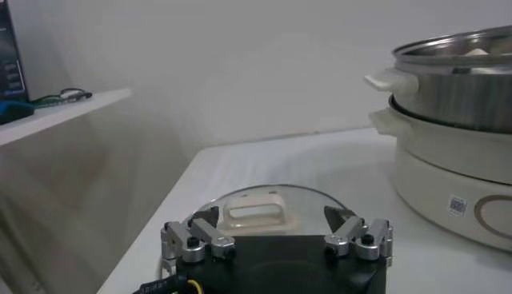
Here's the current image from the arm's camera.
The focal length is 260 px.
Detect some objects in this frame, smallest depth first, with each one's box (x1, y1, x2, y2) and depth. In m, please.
1. glass pot lid: [198, 185, 346, 236], 0.350 m
2. black cable: [30, 88, 92, 103], 0.575 m

